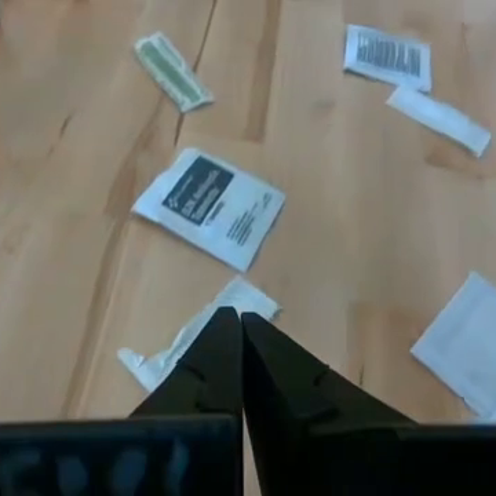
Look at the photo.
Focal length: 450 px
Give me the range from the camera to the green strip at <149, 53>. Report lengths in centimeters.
About 25.7 centimeters.

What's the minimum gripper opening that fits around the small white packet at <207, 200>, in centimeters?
About 5.6 centimeters.

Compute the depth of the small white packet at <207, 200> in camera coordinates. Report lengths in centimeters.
About 20.4 centimeters.

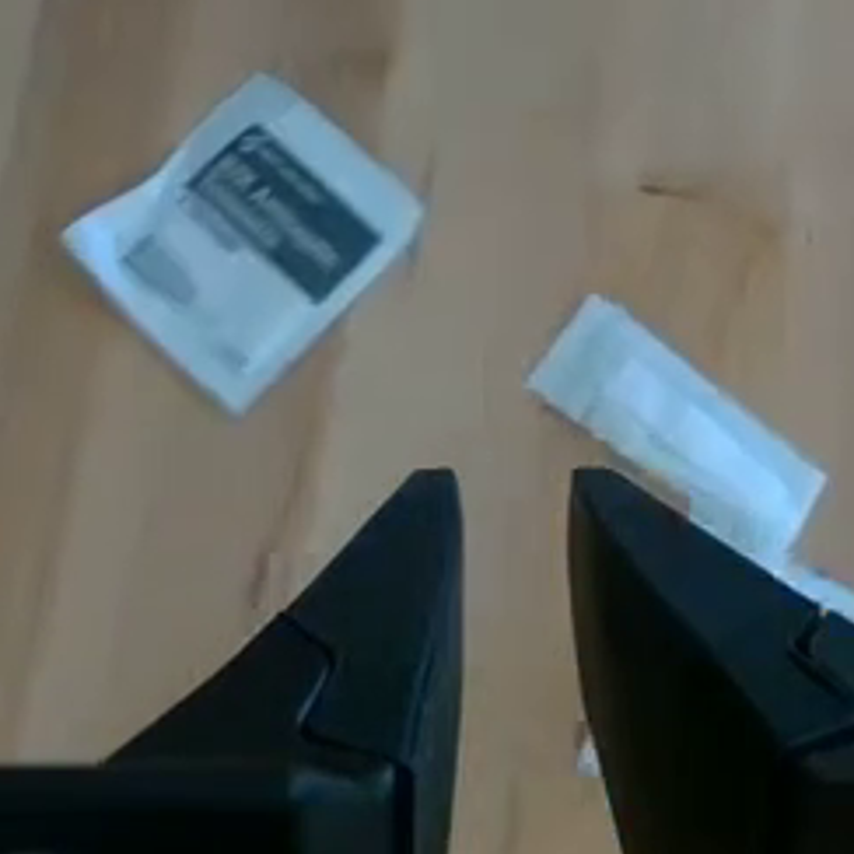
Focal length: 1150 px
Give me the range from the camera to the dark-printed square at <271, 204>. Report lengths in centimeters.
About 23.0 centimeters.

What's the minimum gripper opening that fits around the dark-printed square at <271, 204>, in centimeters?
About 1.9 centimeters.

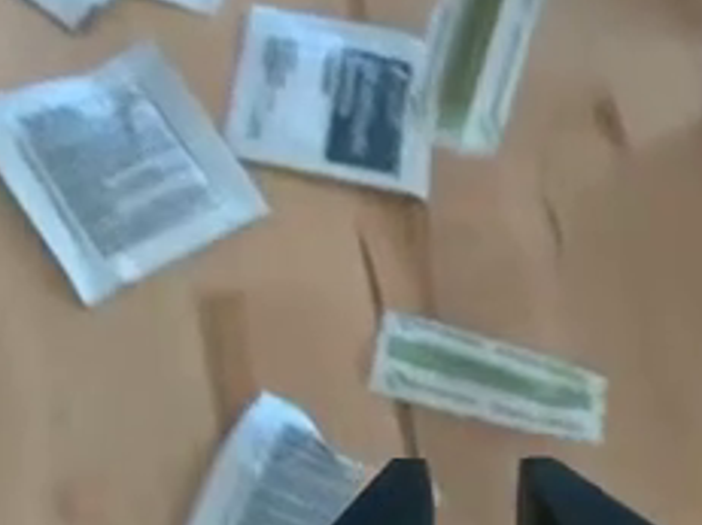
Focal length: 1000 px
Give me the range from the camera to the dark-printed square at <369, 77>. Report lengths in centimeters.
About 27.2 centimeters.

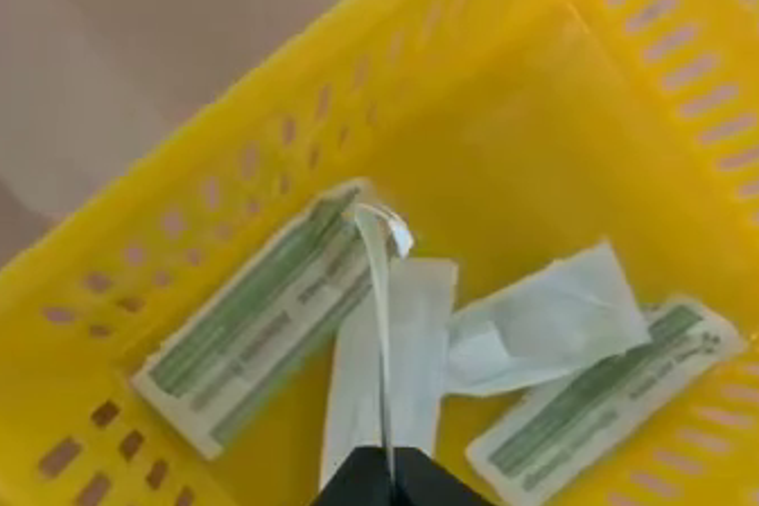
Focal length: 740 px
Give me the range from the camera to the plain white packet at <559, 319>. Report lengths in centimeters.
About 14.9 centimeters.

